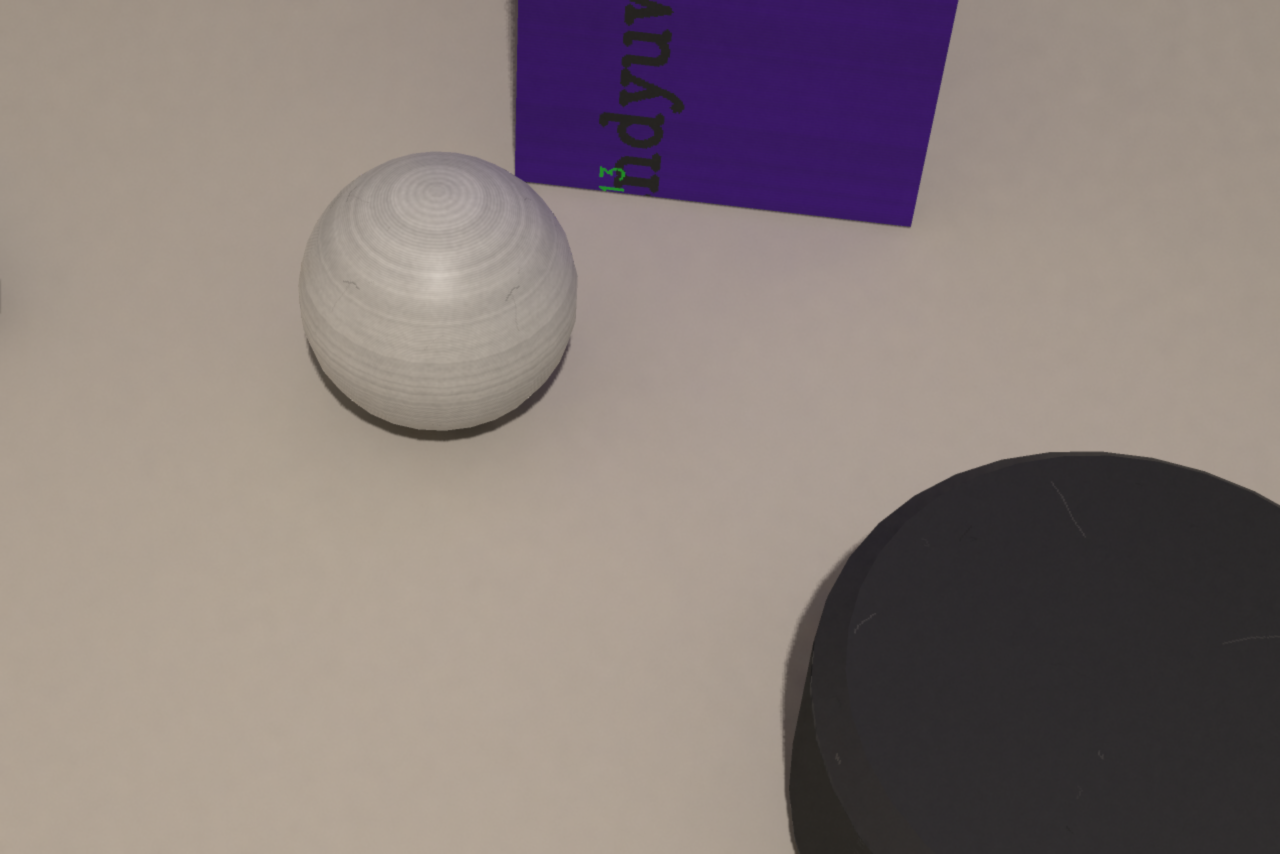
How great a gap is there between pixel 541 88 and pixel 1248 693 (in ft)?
0.514

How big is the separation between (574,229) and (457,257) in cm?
6.4

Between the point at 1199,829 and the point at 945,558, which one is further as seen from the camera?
the point at 945,558

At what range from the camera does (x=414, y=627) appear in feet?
1.098

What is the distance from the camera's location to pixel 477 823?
314 millimetres

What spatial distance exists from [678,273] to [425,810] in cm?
11.1

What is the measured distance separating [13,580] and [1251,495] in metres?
0.180

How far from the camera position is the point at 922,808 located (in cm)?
28.0

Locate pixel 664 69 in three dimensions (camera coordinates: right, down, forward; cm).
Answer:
(0.4, -5.9, 37.2)

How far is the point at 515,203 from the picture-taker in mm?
337

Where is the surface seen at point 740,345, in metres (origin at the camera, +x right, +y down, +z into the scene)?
(0.017, -0.013, 0.374)

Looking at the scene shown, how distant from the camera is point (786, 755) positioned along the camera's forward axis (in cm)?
32.4

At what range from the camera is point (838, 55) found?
0.365 meters

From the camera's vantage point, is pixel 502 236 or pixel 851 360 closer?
pixel 502 236

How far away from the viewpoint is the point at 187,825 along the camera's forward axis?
12.27 inches

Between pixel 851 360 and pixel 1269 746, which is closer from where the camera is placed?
pixel 1269 746

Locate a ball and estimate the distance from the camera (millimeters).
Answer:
(438,291), 327 millimeters

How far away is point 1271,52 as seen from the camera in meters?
0.429
